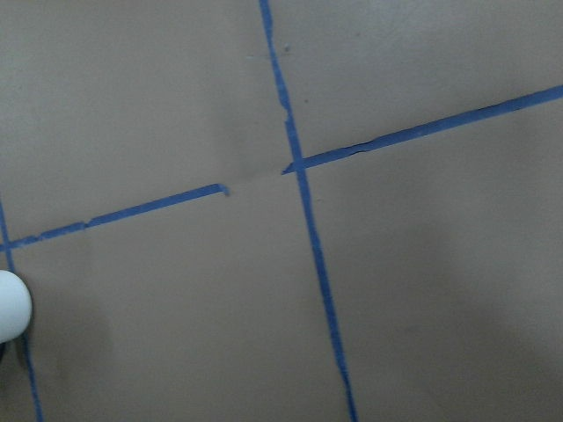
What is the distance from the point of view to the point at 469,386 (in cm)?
35.4

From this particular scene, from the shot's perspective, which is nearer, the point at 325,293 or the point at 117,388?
the point at 325,293

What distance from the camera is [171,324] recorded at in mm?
445

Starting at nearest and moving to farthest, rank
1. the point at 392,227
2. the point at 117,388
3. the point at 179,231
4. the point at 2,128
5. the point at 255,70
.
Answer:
the point at 392,227 → the point at 255,70 → the point at 179,231 → the point at 117,388 → the point at 2,128

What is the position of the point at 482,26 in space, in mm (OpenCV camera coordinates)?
(168, -154, 341)

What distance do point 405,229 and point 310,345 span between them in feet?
0.48

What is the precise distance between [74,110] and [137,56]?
10.3cm

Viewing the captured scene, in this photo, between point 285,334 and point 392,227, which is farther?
point 285,334

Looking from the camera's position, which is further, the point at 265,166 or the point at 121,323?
the point at 121,323

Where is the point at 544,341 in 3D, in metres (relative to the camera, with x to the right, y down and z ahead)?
(0.216, 0.109, 0.335)

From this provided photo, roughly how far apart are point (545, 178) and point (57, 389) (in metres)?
0.57

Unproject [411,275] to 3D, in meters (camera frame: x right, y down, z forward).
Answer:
(0.115, 0.059, 0.365)

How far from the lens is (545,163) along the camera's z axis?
0.33m

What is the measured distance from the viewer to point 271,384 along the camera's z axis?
411 mm

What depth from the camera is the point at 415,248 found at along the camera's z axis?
0.36 m

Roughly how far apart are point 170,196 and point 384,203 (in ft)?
0.74

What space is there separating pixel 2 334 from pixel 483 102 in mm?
562

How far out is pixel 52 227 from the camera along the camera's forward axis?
49.0cm

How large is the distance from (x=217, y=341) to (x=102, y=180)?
224 mm

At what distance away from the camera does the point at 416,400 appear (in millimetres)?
368

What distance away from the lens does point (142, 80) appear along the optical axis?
1.459 feet

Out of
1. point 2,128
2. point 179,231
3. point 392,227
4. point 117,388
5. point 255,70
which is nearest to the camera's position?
point 392,227

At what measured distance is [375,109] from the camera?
1.214ft
